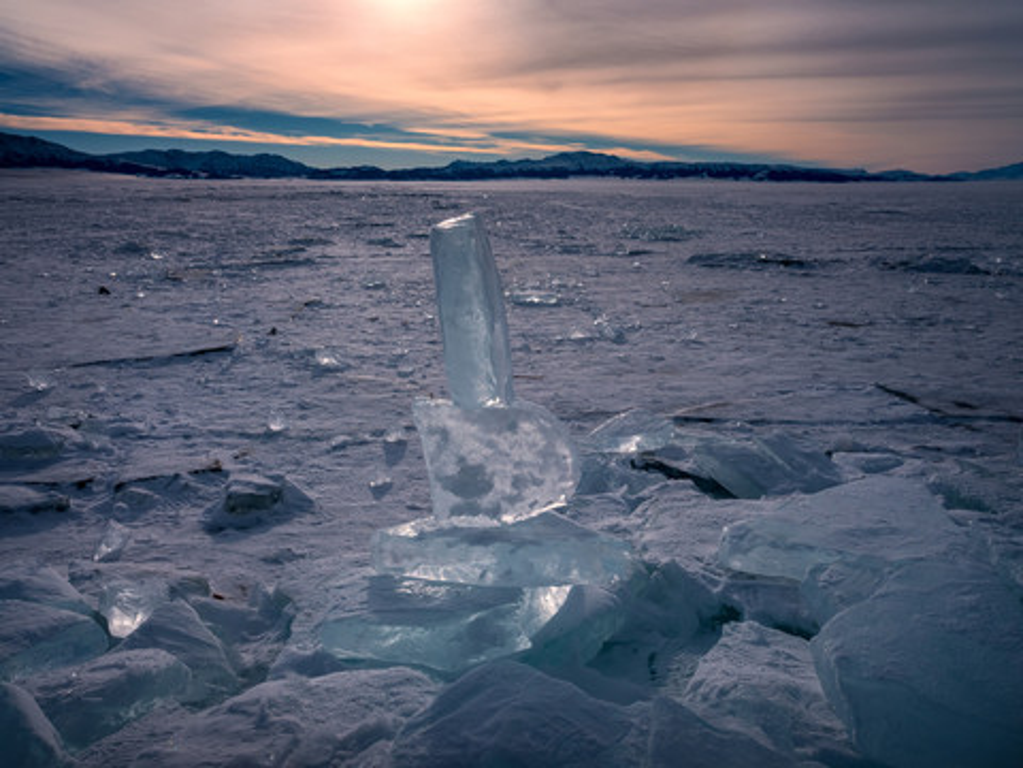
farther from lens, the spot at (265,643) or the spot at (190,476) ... spot at (190,476)
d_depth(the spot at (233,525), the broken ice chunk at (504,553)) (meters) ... 0.45
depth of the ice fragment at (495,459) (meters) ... 1.48
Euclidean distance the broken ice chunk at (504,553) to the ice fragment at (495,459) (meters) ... 0.22
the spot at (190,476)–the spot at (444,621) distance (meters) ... 1.04
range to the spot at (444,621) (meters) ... 1.28
